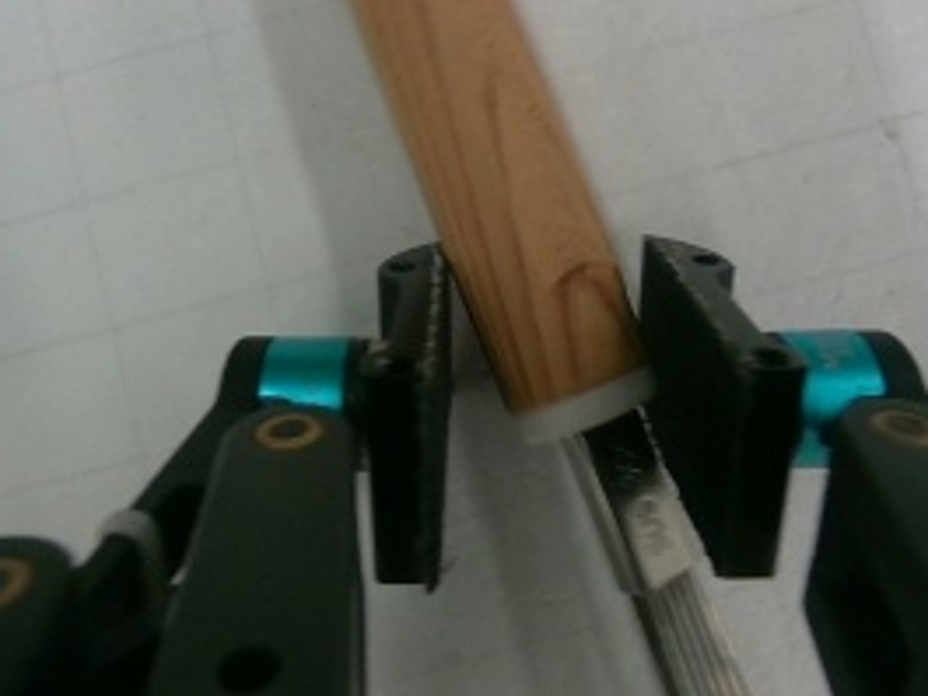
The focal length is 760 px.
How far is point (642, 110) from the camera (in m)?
0.11
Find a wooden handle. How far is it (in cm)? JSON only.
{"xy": [523, 236], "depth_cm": 8.2}
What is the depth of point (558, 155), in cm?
8.6
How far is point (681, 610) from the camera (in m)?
0.09
